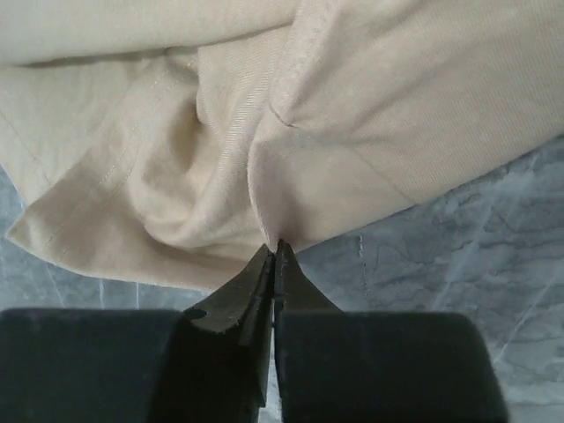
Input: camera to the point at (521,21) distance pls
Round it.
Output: I'd say 8 cm.
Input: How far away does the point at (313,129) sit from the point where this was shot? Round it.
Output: The camera is 10 cm from the point at (313,129).
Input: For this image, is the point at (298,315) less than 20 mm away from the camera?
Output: nope
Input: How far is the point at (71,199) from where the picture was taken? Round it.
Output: It's 16 cm away.
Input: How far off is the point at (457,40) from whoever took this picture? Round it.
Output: Somewhere near 9 cm.
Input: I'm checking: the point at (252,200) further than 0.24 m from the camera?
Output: nope
